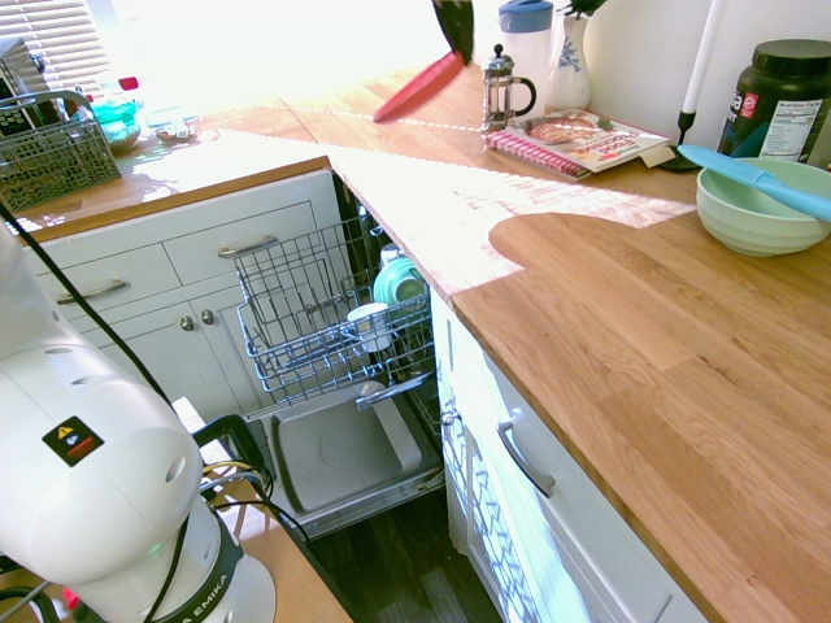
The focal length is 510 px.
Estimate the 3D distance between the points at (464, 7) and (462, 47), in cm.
5.1
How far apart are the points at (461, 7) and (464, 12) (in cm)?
1.1
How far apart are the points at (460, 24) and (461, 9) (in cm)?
1.8
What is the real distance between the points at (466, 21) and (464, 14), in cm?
1.3
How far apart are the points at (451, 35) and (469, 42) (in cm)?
2.8
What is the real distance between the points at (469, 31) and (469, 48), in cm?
2.2
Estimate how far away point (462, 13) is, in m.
0.650
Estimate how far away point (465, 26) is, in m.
0.668
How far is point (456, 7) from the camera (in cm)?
64.1
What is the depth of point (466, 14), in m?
0.660
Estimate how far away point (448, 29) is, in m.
0.675
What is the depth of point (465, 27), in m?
0.670
